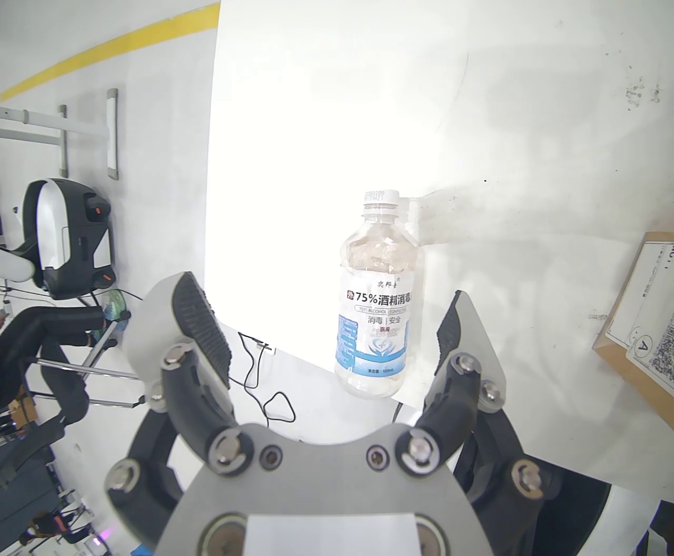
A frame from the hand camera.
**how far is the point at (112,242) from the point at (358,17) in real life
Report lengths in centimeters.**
about 190.1 cm

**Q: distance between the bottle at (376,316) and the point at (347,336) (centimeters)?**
about 3.4 cm

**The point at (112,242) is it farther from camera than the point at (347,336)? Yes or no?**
yes

